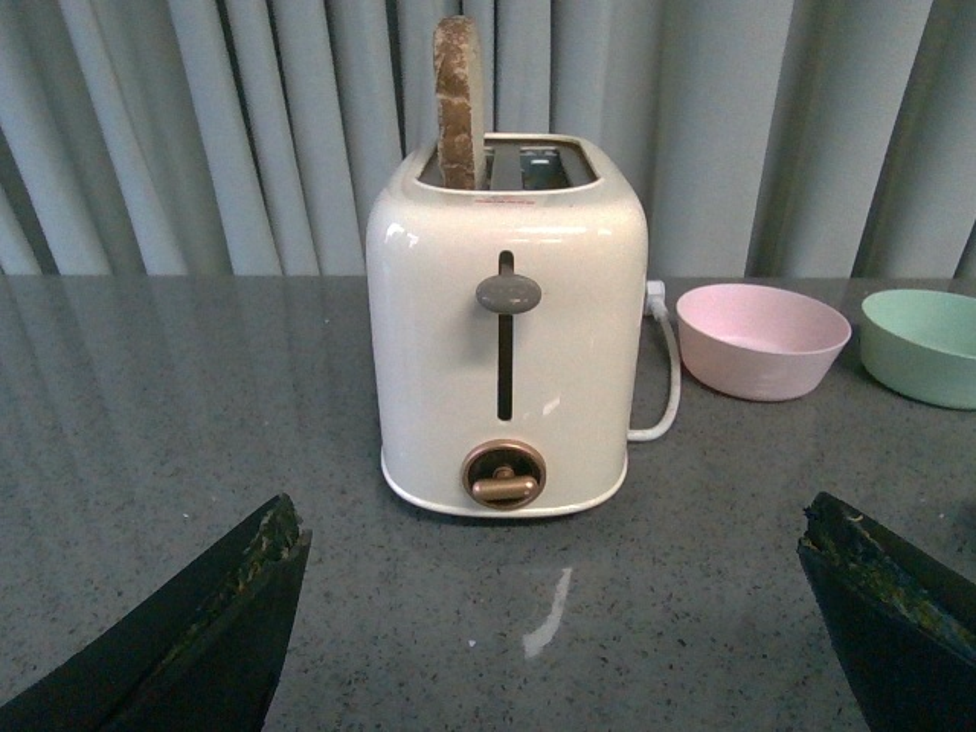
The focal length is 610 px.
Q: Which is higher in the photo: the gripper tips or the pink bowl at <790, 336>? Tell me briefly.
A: In the photo, the pink bowl at <790, 336> appears higher than the gripper tips.
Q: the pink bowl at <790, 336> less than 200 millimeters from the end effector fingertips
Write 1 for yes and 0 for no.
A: 0
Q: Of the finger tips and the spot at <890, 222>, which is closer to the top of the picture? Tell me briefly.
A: The spot at <890, 222> is nearer the top of the picture than the finger tips.
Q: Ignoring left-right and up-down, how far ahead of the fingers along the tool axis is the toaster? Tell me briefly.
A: Looks like 129 millimeters.
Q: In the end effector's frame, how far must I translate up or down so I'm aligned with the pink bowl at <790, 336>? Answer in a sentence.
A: The up/down offset of the pink bowl at <790, 336> from the tool axis, in the gripper's own frame, is 139 millimeters down.
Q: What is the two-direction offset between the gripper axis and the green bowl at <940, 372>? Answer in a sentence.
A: The gripper should go 288 millimeters right and 127 millimeters down.
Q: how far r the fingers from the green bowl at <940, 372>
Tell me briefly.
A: approx 411 millimeters
